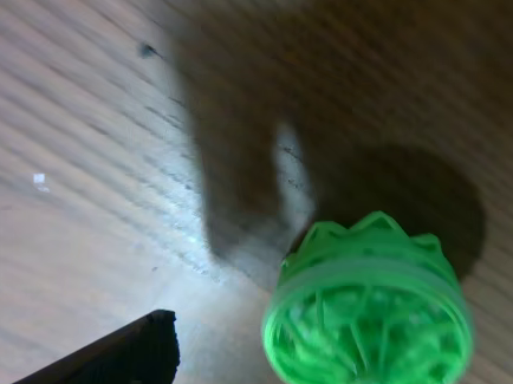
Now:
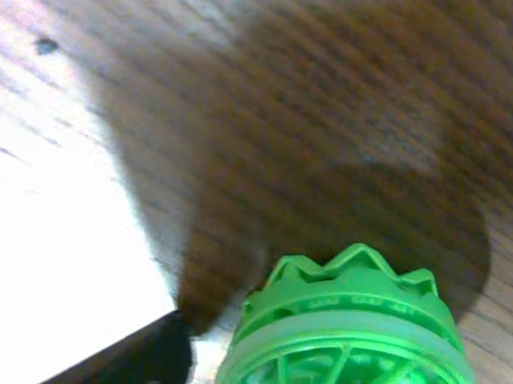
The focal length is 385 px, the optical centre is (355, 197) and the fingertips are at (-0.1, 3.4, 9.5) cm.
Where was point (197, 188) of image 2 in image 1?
[249, 161]
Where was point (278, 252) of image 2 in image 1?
[312, 220]
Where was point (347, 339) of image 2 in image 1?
[370, 275]
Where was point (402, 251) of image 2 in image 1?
[413, 219]
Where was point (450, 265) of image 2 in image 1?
[452, 232]
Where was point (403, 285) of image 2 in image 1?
[414, 244]
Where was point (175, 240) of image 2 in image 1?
[227, 207]
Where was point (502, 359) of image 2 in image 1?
[500, 321]
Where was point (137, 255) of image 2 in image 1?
[196, 220]
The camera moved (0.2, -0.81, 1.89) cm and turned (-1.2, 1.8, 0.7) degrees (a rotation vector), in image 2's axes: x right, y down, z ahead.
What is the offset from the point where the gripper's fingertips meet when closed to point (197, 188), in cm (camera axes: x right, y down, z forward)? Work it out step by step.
Same point in image 1: (249, 161)
Lens distortion: small
Corrected for the turn = (249, 161) rotated by (1.2, -1.8, -0.7) degrees = (235, 154)
Disparity in x = 235 - 197 = 38 px
Pixels from centre = 235 - 355 = -120 px
Depth = (focal length × move right - pixels from centre × move ahead) / disparity = (385 × 0.2 - (-120) × 1.89) / 38 = (77 - (-226.8)) / 38 = 303.8 / 38 = 8.0 cm
Right of the camera = (x - centre x) × depth / focal length = (197 - 355) × 8.0 / 385 = -3.3 cm
Down from the camera = (y - centre y) × depth / focal length = (188 - 197) × 8.0 / 385 = -0.2 cm
From the fingertips = (right, down, depth) - fingertips = (-3.3, -0.2, 8.0) - (-0.1, 3.4, 9.5) = (-3.2, -3.6, -1.5) cm
Between the fingers? no
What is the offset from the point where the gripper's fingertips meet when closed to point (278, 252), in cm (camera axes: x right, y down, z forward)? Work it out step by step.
Same point in image 1: (312, 220)
Lens distortion: small
Corrected for the turn = (312, 220) rotated by (1.2, -1.8, -0.7) degrees = (300, 213)
Disparity in y = 213 - 252 = -39 px
Pixels from centre = 213 - 197 = 16 px
Depth = (focal length × move down - pixels from centre × move ahead) / disparity = (385 × (-0.81) - 16 × 1.89) / (-39) = (-311.85 - 30.24) / (-39) = -342.09 / (-39) = 8.8 cm
Right of the camera = (x - centre x) × depth / focal length = (278 - 355) × 8.8 / 385 = -1.8 cm
Down from the camera = (y - centre y) × depth / focal length = (252 - 197) × 8.8 / 385 = 1.3 cm
From the fingertips = (right, down, depth) - fingertips = (-1.8, 1.3, 8.8) - (-0.1, 3.4, 9.5) = (-1.7, -2.1, -0.7) cm
Between the fingers? no
